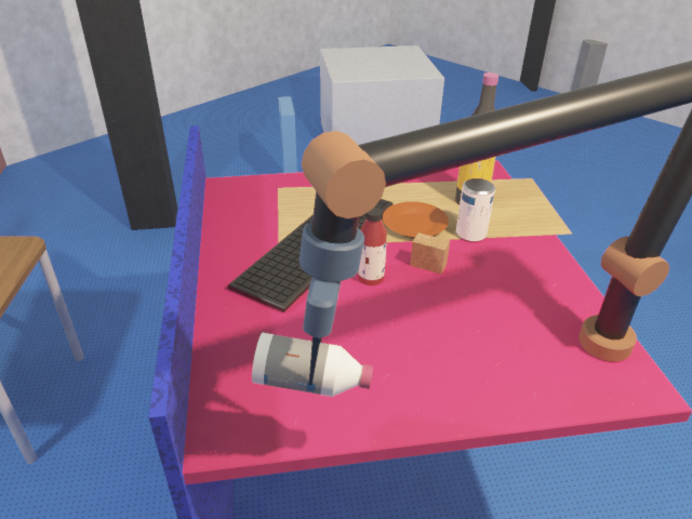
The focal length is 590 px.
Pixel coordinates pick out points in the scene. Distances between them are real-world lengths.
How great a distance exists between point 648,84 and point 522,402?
1.598ft

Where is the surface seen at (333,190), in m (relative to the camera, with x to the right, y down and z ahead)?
(-0.012, -0.067, 0.580)

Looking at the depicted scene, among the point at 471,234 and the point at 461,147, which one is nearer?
the point at 461,147

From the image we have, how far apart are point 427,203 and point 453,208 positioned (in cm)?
6.5

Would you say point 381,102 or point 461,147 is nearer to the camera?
point 461,147

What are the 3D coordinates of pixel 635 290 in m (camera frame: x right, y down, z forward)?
(0.436, 0.046, 0.890)

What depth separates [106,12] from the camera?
200.3cm

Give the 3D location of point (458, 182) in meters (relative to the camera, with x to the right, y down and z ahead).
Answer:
(0.260, -0.178, 1.361)

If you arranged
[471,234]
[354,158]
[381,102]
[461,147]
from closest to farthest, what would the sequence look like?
[354,158]
[461,147]
[471,234]
[381,102]

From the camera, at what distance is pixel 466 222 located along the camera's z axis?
1237mm

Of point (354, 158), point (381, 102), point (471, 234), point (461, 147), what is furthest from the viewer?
point (381, 102)

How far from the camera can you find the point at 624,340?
0.98 meters

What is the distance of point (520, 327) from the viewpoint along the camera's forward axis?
1052 mm

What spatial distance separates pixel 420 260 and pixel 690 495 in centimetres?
104.5

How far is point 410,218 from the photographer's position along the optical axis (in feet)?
4.35

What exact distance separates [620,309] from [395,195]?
619 mm

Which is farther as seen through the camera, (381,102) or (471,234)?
(381,102)

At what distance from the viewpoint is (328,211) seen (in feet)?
2.01

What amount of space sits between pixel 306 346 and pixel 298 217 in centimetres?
62.6

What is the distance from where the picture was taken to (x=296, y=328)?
41.04 inches

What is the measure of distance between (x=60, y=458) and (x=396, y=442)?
117.8 cm

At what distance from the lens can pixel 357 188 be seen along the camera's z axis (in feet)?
1.94

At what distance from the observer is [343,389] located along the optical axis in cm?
74.1
